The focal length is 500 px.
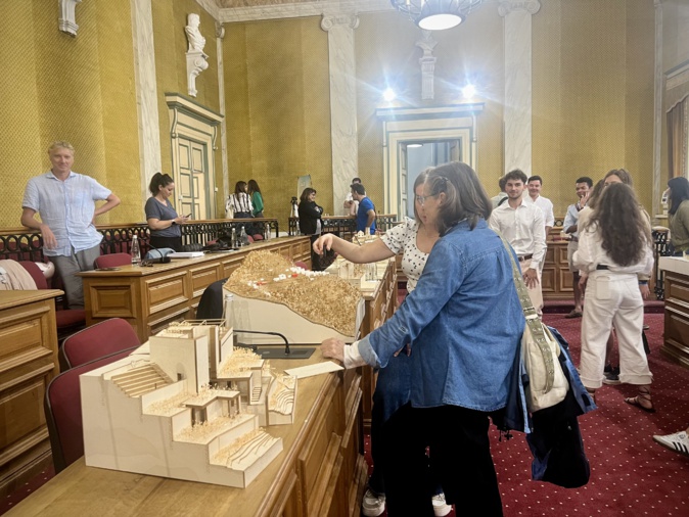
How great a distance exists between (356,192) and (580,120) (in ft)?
21.2

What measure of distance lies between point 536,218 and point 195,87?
26.6 feet

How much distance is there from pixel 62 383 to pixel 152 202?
386cm

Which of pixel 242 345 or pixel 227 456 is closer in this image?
pixel 227 456

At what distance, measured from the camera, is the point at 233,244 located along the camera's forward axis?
592 cm

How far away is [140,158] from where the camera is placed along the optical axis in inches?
321

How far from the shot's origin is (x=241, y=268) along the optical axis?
1.97m

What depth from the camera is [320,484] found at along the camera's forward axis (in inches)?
55.6

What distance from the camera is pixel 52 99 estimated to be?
6.49 meters

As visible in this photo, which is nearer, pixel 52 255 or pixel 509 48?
pixel 52 255

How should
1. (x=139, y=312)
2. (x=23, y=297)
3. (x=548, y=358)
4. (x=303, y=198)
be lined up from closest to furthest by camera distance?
(x=548, y=358)
(x=23, y=297)
(x=139, y=312)
(x=303, y=198)

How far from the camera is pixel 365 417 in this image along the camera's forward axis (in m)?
3.07

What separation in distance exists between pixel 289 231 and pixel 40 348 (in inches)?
312

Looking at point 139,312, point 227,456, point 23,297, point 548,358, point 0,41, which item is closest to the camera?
point 227,456

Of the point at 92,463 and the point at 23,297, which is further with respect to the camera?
the point at 23,297

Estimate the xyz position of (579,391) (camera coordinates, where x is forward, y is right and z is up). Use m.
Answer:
(1.74, 0.81, -0.46)

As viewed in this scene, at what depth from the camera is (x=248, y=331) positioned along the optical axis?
5.93ft

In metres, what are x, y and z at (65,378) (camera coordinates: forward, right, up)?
(1.27, -0.70, -0.30)

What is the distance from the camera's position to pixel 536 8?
34.8ft

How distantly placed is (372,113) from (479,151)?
2.56 metres

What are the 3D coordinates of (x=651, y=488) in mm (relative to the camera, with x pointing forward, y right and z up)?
(2484, 1517, -1139)

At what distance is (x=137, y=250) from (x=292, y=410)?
11.0 feet

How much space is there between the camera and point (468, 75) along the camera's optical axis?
36.2 ft
